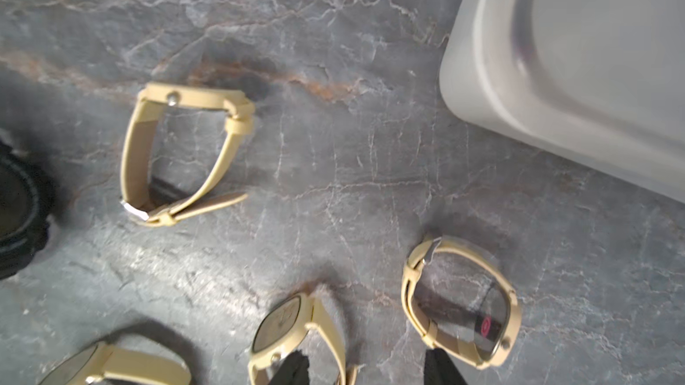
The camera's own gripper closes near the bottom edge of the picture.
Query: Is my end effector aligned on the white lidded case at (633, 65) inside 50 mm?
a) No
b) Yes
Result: a) No
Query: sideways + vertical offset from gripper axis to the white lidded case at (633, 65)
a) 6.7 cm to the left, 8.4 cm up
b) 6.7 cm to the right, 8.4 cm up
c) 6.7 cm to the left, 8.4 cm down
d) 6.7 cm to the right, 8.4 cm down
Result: b) 6.7 cm to the right, 8.4 cm up
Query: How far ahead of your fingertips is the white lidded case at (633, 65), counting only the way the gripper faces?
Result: 1.9 cm.
